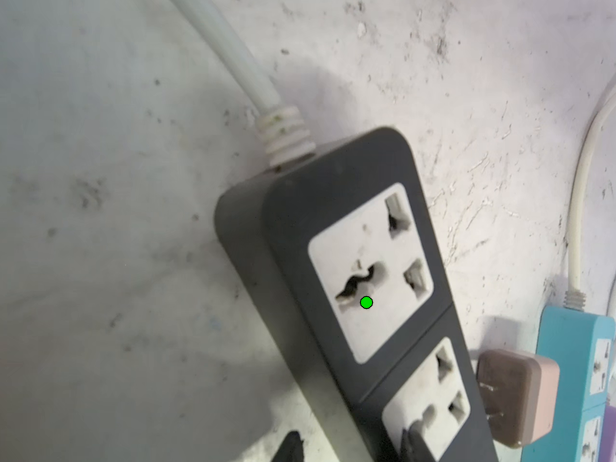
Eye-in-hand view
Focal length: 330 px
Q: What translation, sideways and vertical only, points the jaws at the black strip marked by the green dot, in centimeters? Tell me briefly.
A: Approximately 0.3 cm to the right and 4.2 cm up.
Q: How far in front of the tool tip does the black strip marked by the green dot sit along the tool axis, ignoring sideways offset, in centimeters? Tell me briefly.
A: Around 0.9 cm to go.
